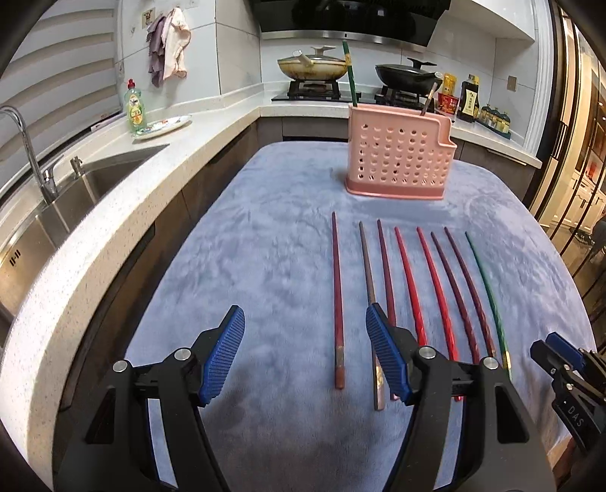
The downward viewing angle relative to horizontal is 44°.
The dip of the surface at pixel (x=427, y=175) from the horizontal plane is 90°.
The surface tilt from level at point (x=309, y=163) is 0°.
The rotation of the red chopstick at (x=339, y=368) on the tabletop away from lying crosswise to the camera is 87°.
